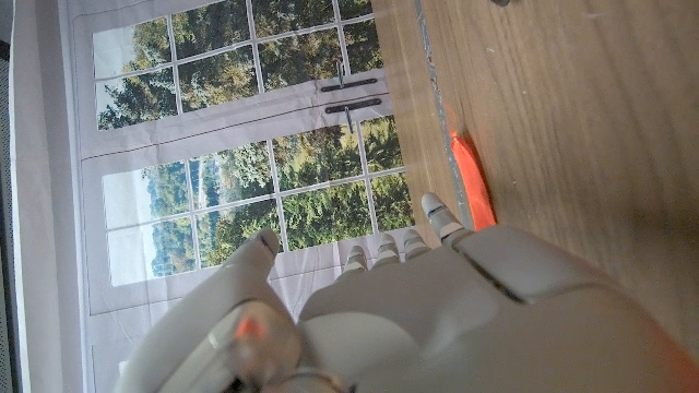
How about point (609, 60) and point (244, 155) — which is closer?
point (609, 60)

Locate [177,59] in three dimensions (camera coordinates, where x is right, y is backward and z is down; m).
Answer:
(-0.395, -0.576, -0.312)

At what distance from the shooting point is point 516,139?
0.503ft

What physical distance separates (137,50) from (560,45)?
0.81m

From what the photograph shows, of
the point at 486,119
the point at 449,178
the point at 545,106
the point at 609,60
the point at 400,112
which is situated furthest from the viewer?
the point at 400,112

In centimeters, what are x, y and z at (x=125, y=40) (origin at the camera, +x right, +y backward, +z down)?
(-53.1, -58.9, -36.1)

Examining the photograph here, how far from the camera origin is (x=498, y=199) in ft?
0.61

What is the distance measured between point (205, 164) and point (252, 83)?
0.20 m

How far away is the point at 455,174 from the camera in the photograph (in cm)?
25.5

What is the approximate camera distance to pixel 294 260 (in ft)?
1.72

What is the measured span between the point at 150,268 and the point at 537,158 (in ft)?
2.26

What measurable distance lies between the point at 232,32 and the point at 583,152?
68.2 cm

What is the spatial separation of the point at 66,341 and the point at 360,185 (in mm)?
713

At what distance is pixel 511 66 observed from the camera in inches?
5.70

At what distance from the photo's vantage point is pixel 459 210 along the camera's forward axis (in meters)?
0.27

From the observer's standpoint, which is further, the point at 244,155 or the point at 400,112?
the point at 244,155

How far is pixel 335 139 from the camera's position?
0.54m

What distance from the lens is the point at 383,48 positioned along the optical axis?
503 mm

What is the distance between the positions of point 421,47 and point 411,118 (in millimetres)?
116

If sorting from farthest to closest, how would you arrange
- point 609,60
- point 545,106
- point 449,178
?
point 449,178
point 545,106
point 609,60

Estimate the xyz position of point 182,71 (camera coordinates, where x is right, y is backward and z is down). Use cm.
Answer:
(-37.9, -57.2, -28.4)

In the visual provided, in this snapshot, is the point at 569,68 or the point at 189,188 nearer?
the point at 569,68

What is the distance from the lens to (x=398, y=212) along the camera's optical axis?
20.71 inches
